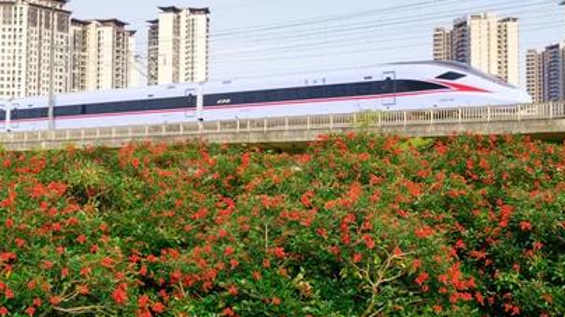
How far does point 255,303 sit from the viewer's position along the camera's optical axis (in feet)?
28.9

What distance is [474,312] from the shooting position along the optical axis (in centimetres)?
975

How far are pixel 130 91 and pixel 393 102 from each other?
1588 centimetres

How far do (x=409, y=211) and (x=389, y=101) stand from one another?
63.3 feet

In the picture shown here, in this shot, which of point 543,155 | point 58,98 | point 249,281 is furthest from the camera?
point 58,98

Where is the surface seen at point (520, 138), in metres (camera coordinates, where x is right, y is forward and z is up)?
(4.73, 15.37, 0.39)

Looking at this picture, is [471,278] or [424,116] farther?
[424,116]

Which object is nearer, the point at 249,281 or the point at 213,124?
the point at 249,281

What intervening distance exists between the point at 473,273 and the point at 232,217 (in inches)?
143

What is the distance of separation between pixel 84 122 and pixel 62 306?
34.6 metres

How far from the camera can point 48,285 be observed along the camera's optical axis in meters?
7.89

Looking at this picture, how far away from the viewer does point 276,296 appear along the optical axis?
8.73m

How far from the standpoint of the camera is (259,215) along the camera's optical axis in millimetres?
9940

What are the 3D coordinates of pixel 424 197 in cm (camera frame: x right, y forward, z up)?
(221, 1206, -61)

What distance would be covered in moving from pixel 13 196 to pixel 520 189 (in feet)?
24.6

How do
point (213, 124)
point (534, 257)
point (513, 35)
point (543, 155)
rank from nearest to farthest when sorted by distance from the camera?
point (534, 257)
point (543, 155)
point (213, 124)
point (513, 35)

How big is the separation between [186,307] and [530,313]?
4960 mm

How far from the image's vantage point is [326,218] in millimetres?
9486

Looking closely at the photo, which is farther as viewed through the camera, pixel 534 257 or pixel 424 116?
pixel 424 116

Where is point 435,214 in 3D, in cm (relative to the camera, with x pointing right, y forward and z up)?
(229, 1158, -83)

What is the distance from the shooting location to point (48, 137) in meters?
35.4

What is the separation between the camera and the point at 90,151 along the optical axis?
50.6 ft

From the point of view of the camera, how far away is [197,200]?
12372 mm
